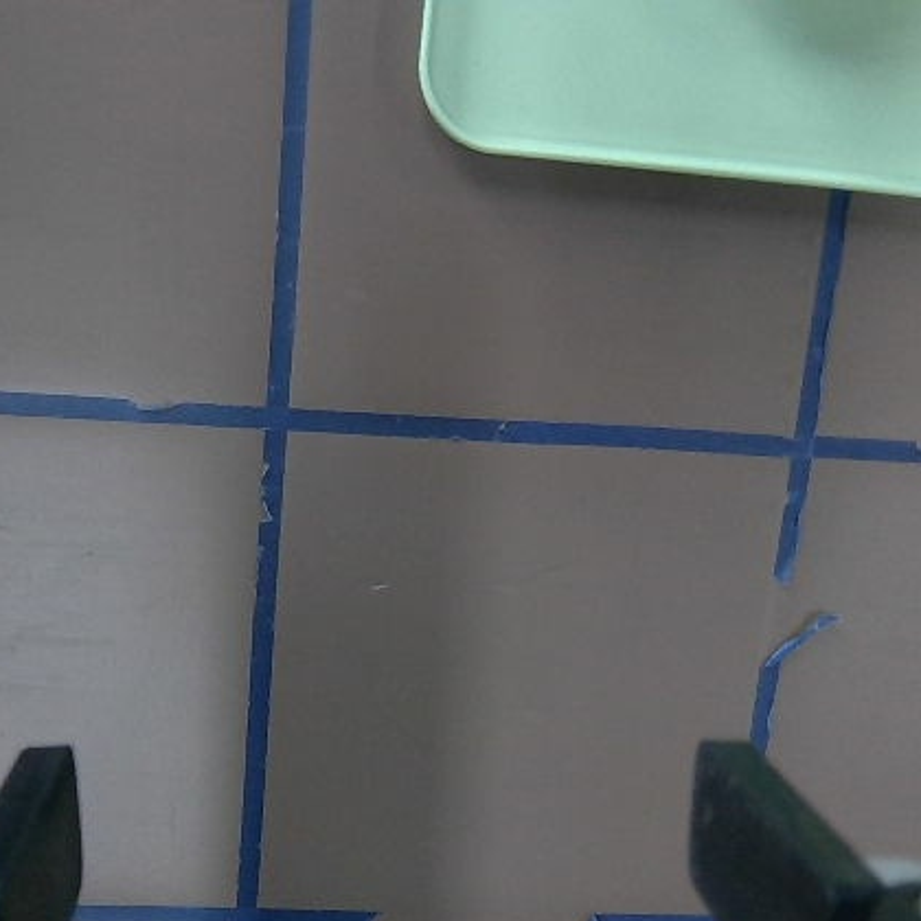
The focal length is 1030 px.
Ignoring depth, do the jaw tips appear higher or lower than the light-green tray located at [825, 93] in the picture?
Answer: Lower.
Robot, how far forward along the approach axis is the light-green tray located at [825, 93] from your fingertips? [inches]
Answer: 12.6 inches.
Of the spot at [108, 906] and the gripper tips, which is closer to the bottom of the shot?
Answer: The spot at [108, 906].
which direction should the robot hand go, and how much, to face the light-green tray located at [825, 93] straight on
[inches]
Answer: 7.9 inches right, 6.3 inches up.
